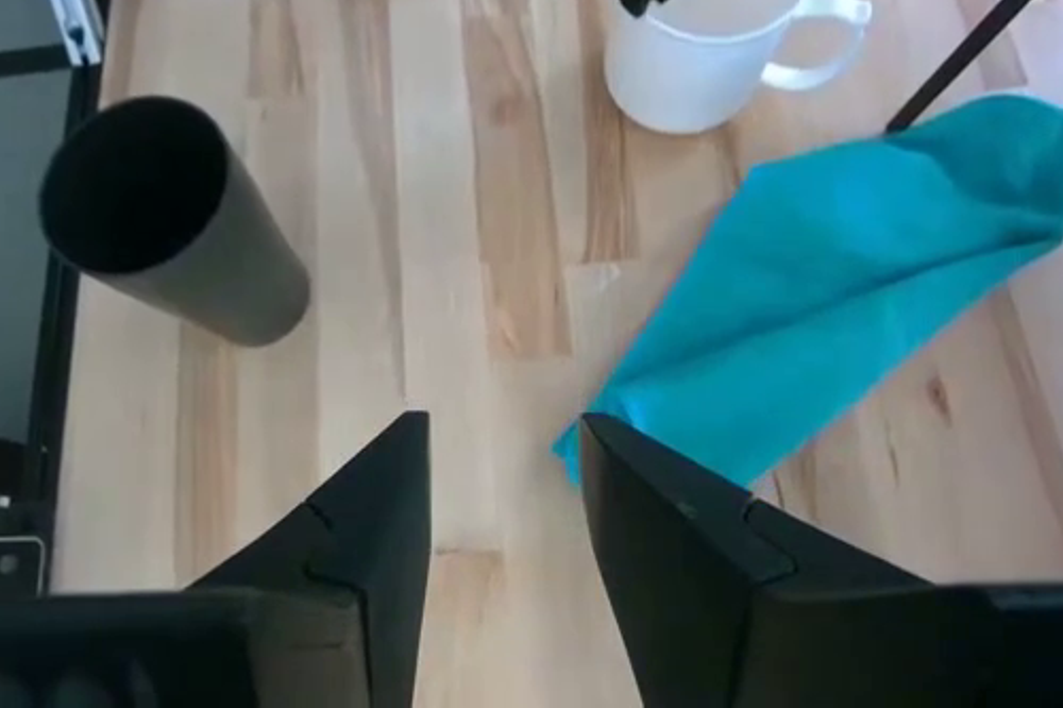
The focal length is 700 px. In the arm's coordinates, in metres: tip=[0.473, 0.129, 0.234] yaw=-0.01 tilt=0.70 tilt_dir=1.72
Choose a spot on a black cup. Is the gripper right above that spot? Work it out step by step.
Black cup: pixel (154, 215)
Going straight down, the gripper lands at: (544, 522)
Gap right in the picture ≈ -0.170 m
Gap up in the picture ≈ 0.131 m
Picture right, in the arm's axes = (cos(yaw), sin(yaw)) = (cos(-0.01), sin(-0.01)) = (1.000, -0.010)
Picture up, in the arm's axes = (-sin(yaw), cos(yaw)) = (0.010, 1.000)
Move = gap right × picture right + gap up × picture up = -0.170 × (1.000, -0.010) + 0.131 × (0.010, 1.000) = (-0.169, 0.133) m
New position = tip + move = (0.473, 0.129) + (-0.169, 0.133) = (0.304, 0.262) m
Distance to move = √((-0.169)² + 0.133²) = 0.215 m
Lined up (within 0.02 m)? 0.215 ≥ 0.02, so no
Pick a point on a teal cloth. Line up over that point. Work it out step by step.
Teal cloth: pixel (872, 230)
Going straight down, the gripper lands at: (544, 522)
Gap right in the picture ≈ 0.167 m
Gap up in the picture ≈ 0.136 m
Picture right, in the arm's axes = (cos(yaw), sin(yaw)) = (cos(-0.01), sin(-0.01)) = (1.000, -0.010)
Picture up, in the arm's axes = (-sin(yaw), cos(yaw)) = (0.010, 1.000)
Move = gap right × picture right + gap up × picture up = 0.167 × (1.000, -0.010) + 0.136 × (0.010, 1.000) = (0.168, 0.134) m
New position = tip + move = (0.473, 0.129) + (0.168, 0.134) = (0.641, 0.263) m
Distance to move = √(0.168² + 0.134²) = 0.215 m
Lined up before moving (within 0.02 m)? 0.215 ≥ 0.02, so no
